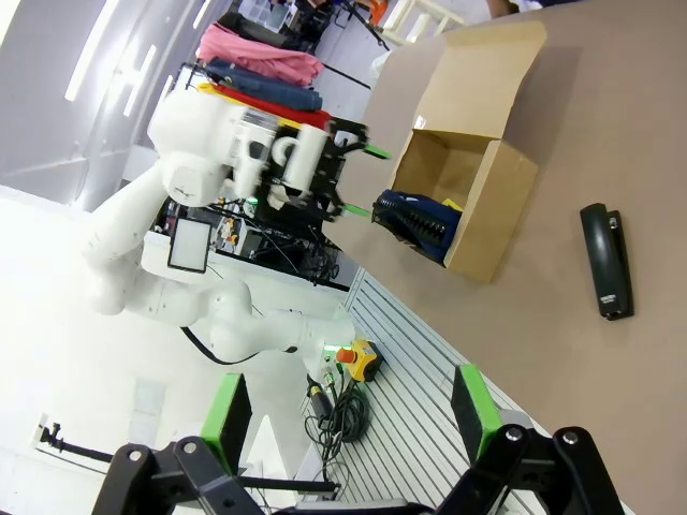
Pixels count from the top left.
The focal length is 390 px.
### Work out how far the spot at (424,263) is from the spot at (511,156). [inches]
approx. 10.4 inches

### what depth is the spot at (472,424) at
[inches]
approx. 4.2 inches

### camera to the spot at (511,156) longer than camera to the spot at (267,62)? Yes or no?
no

